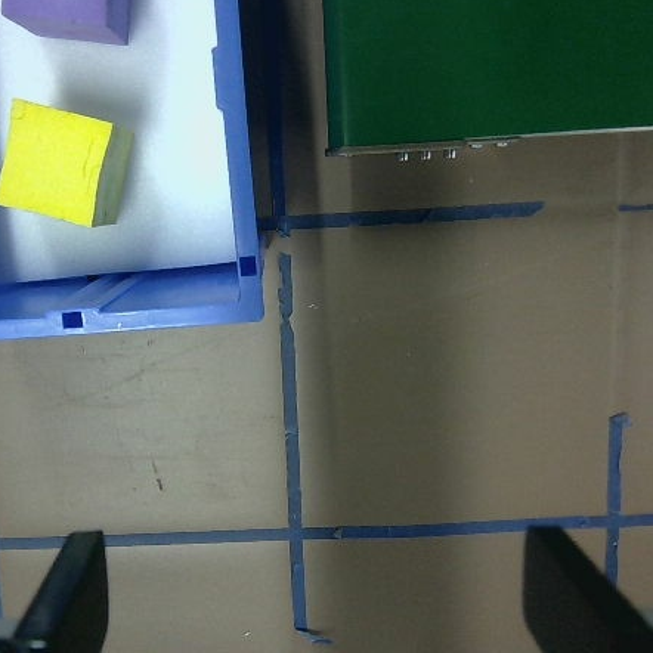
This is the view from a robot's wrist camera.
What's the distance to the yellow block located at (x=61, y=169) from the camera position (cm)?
40.0 cm
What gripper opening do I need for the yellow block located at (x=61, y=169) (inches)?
2.8 in
